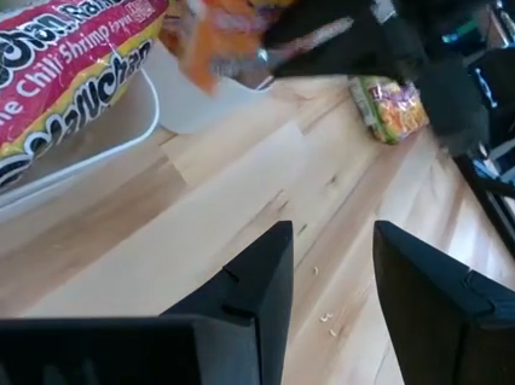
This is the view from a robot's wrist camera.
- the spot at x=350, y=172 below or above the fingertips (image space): above
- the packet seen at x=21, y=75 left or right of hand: left
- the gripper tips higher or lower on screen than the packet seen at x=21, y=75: lower
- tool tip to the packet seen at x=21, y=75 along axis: 0.8in
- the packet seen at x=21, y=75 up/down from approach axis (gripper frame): up by 1.7in
